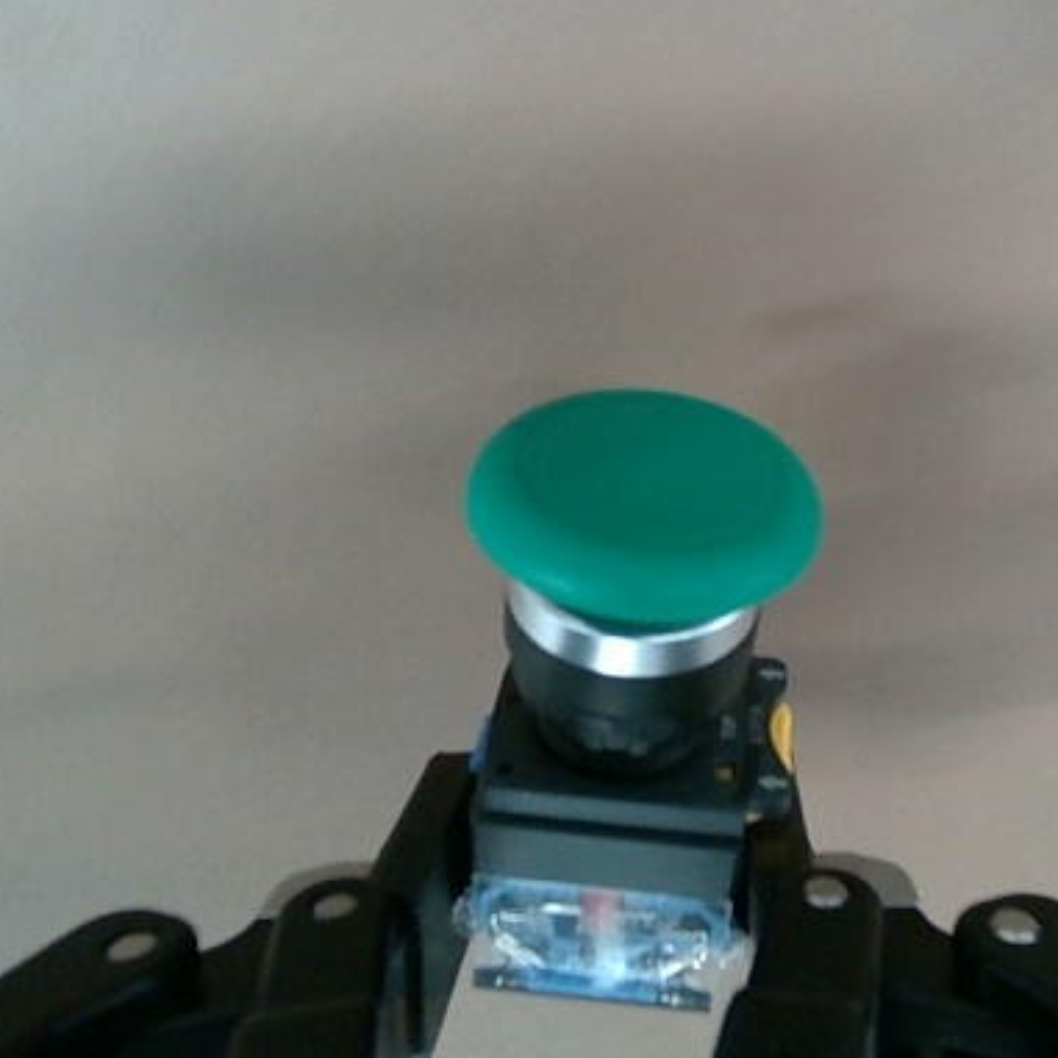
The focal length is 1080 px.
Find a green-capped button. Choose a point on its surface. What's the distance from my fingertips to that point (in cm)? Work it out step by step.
Where the fingertips would meet: pixel (610, 810), depth: about 16.4 cm
Green-capped button: pixel (648, 509), depth: about 11.9 cm
Ahead = object depth - fingertip depth = 11.9 - 16.4 = -4.5 cm
Right of the fingertips: about 0.7 cm
Down from the fingertips: about -5.1 cm
Total distance = sqrt(ahead^2 + right^2 + down^2) = sqrt((-4.5)^2 + 0.7^2 + (-5.1)^2) = 6.8 cm
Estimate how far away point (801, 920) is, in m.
0.11
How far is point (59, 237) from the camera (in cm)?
16.9
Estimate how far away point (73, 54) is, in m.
0.16
